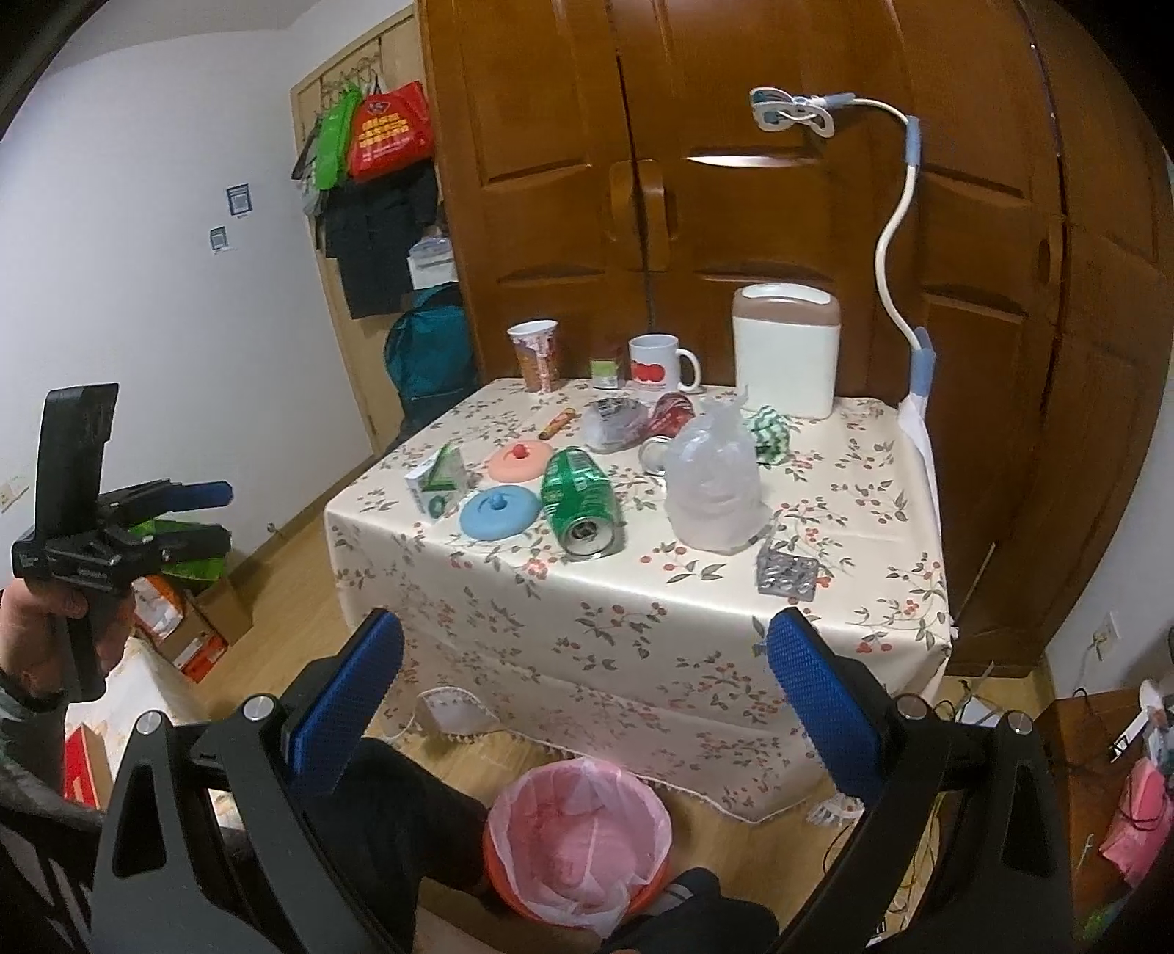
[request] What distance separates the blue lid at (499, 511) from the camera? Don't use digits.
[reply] Fifty-two centimetres.
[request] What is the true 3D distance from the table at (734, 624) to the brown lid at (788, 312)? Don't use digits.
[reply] Forty-four centimetres.
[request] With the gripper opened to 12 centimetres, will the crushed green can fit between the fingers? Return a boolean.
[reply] True
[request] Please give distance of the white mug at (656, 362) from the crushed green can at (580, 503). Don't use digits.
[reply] Thirty-six centimetres.
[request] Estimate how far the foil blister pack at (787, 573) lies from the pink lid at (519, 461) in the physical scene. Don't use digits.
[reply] Thirty-eight centimetres.
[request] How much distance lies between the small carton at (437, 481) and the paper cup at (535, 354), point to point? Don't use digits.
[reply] Thirty-five centimetres.
